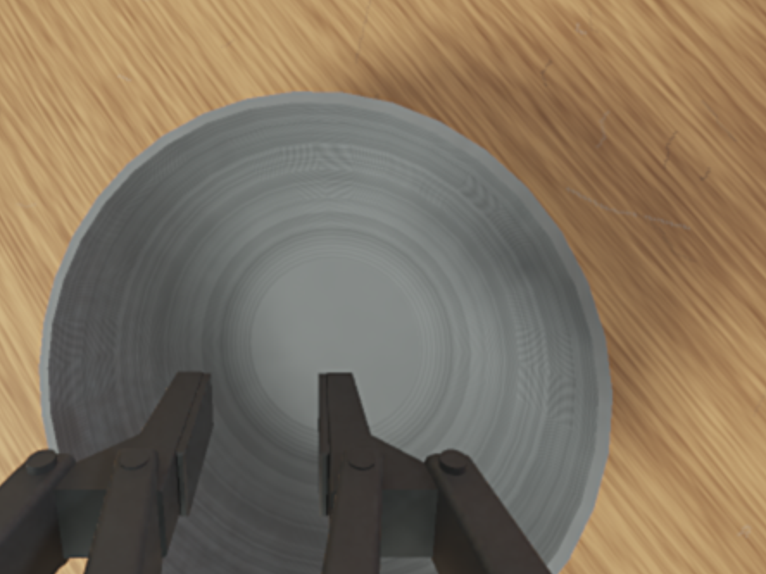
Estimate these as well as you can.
Prompt: Determine if the surface at (199, 569) is positioned left of the end effector. (Y/N)
Response: Y

Prompt: How much should the end effector move right or left, up or down, and forward or back to get to the surface at (299, 6) (cm)? Reply in plain English.
Response: 0.6 centimeters to the right, 9.3 centimeters up and 12.2 centimeters forward from the fingertips.

Prompt: How big is the sideways gap from the hand to the bowl seen at (307, 287), and which way (cm)? Tell me briefly.
Response: From here, 0.9 centimeters to the right.

Prompt: I'm the arm. In my wrist camera, how far is the surface at (199, 569) above or below where I'm pointing (cm)? Tell me briefly.
Response: Should be 7.6 centimeters down.

Prompt: remaining TCP advance to the bowl seen at (307, 287) (cm)? Tell me briefly.
Response: Looks like 8.3 centimeters.

